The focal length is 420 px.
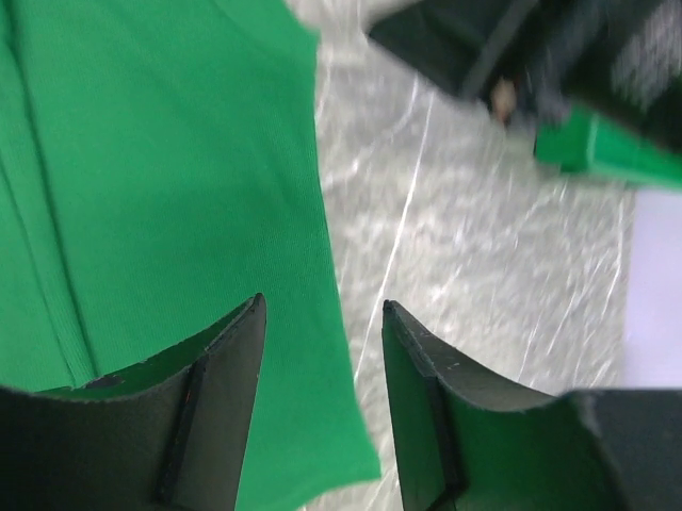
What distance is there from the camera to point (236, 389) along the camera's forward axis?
0.110 meters

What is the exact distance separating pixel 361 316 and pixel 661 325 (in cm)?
49.5

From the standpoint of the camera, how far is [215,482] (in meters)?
0.094

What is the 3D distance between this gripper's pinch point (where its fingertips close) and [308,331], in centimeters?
16.1

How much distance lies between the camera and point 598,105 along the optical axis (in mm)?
169

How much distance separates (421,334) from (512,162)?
352 millimetres

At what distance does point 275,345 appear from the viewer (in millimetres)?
293

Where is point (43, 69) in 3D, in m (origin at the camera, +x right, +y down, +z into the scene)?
(-0.144, -0.092, 0.200)

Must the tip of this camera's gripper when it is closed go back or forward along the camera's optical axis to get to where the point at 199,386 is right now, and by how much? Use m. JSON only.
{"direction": "back", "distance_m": 0.067}

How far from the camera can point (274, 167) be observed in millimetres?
273

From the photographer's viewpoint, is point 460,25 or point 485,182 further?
point 485,182

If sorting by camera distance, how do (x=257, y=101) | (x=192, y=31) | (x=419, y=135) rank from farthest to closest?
(x=419, y=135) → (x=257, y=101) → (x=192, y=31)

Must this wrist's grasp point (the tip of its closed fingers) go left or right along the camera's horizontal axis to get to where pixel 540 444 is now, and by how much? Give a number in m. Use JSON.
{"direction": "right", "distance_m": 0.025}

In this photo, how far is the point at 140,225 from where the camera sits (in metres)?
0.235

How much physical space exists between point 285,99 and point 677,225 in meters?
0.557

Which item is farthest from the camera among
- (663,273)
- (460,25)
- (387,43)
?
(663,273)

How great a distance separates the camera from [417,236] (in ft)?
1.155

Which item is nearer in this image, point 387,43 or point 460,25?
point 460,25

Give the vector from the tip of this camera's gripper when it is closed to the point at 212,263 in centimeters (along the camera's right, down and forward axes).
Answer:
(-7.4, -1.4, 11.2)

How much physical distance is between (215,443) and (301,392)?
0.733 ft

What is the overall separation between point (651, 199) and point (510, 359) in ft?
1.074

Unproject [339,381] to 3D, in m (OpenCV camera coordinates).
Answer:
(0.000, 0.097, 0.327)

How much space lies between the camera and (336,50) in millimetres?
289

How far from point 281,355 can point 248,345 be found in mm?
179

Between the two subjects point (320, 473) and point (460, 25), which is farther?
point (320, 473)

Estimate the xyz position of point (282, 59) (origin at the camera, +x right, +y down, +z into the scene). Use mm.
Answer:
(-36, -127, 264)

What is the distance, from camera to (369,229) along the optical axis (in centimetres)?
32.5
